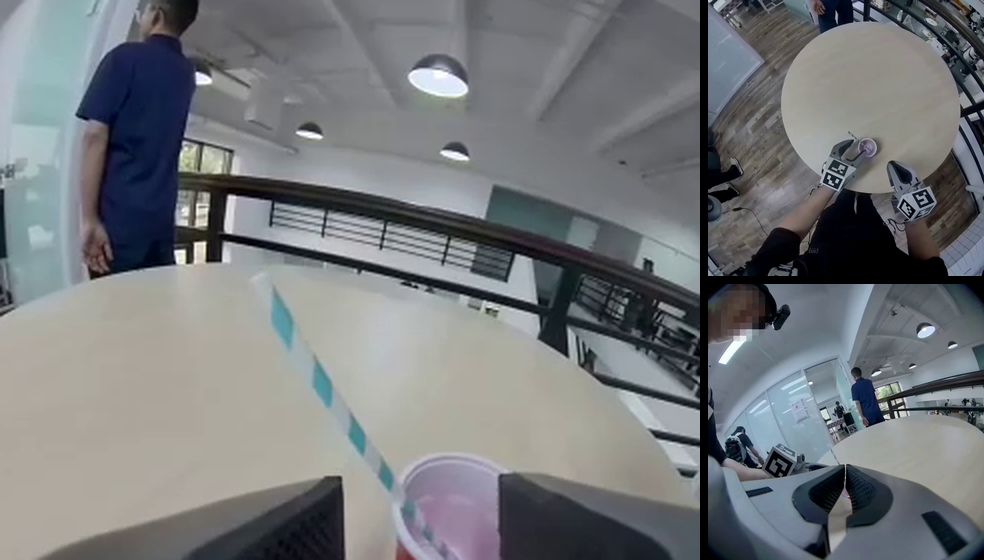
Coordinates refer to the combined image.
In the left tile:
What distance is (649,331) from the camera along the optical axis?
329.7cm

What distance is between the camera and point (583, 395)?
34.7cm

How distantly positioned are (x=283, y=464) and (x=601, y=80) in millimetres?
5566

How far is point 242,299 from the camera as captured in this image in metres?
0.56

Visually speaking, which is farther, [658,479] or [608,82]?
[608,82]

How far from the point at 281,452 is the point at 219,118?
5.93 metres

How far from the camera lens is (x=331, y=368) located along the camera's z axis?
0.36 meters

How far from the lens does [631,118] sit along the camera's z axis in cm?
338.0

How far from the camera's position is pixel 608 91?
127.39 inches

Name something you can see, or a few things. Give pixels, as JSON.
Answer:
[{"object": "straw", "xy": [322, 393]}, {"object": "cup", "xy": [448, 543]}]

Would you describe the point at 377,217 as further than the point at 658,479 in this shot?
Yes

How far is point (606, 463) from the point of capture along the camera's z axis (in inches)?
8.00

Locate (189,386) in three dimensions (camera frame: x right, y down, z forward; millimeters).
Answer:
(-170, 103, 294)

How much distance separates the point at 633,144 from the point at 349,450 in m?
7.00

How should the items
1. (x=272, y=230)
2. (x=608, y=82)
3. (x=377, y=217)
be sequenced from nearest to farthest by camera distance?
1. (x=377, y=217)
2. (x=608, y=82)
3. (x=272, y=230)

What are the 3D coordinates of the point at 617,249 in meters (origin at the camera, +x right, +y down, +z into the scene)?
(5.924, -0.985, 5.230)

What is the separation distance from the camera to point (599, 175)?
5.06m

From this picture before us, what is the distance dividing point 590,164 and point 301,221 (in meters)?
6.65
